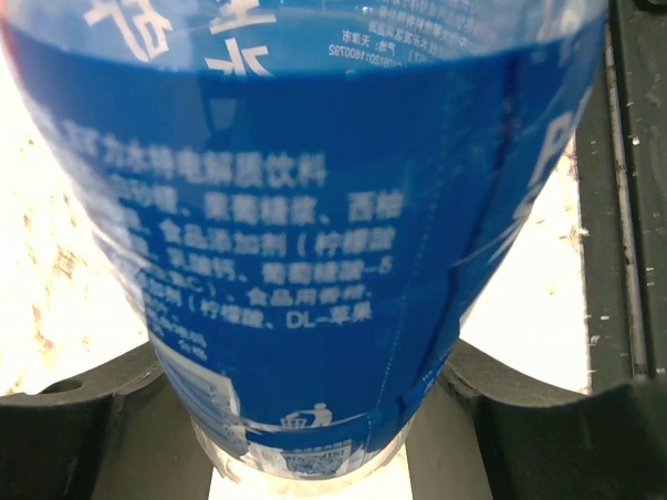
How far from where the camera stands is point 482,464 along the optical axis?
0.07 metres

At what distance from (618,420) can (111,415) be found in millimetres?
66

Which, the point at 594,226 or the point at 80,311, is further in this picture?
the point at 594,226

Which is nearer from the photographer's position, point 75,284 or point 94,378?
point 94,378

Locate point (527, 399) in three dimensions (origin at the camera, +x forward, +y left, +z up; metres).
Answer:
(0.069, -0.031, -0.024)

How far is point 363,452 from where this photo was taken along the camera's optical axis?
0.08m

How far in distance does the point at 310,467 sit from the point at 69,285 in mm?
208

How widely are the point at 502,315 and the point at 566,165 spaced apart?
0.338 feet

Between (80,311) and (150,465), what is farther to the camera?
(80,311)

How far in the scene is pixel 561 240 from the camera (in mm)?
250

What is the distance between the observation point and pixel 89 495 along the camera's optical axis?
2.40 inches

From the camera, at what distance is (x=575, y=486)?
0.148 ft

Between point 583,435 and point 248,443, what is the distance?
2.23 inches

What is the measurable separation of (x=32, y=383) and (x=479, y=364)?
0.23 metres

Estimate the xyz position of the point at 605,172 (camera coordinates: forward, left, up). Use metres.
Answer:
(0.267, -0.169, 0.048)

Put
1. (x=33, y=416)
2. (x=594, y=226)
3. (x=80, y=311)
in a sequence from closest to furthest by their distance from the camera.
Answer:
(x=33, y=416) < (x=80, y=311) < (x=594, y=226)

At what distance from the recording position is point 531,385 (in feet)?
0.25

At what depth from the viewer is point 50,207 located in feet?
0.81

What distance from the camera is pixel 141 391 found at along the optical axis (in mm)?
74

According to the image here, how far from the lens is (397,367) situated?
0.221ft

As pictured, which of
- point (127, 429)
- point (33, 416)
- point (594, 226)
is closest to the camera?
point (33, 416)

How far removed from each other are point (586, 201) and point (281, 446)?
9.99 inches

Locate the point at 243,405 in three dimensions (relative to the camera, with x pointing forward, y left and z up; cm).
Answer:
(6.8, 1.4, -2.5)
